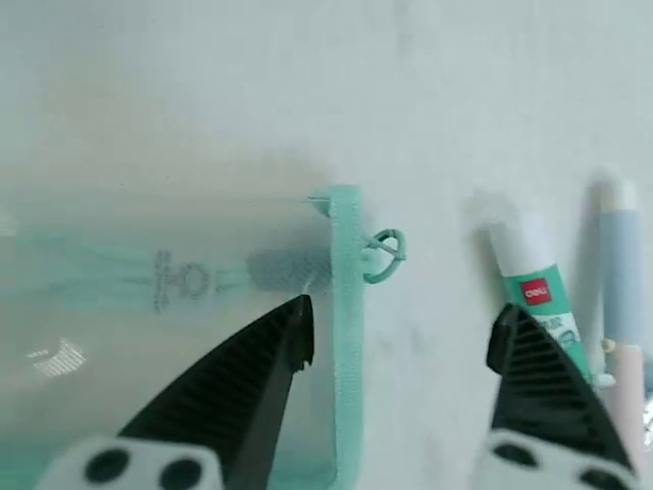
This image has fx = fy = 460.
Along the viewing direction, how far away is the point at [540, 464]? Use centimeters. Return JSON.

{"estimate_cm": 7.2}

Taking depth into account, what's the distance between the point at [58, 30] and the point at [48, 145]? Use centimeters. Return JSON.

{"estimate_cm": 4.8}

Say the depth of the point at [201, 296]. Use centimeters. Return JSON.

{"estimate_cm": 19.5}

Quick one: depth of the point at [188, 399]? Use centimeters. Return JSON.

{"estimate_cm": 9.2}

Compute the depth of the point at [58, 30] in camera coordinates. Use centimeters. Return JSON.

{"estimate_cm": 19.2}

